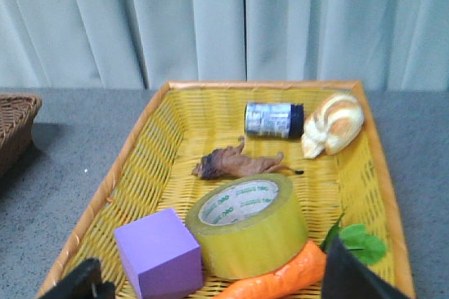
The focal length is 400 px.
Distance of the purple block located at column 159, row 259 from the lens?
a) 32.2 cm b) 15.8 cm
a)

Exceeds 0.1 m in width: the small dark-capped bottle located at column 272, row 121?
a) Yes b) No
b)

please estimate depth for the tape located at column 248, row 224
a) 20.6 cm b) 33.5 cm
b)

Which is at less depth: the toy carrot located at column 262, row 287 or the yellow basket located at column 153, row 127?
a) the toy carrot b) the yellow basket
a)

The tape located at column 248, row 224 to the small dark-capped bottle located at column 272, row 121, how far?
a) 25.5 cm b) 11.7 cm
a)

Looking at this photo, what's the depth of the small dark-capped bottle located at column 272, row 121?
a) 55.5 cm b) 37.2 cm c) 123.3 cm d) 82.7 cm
a)

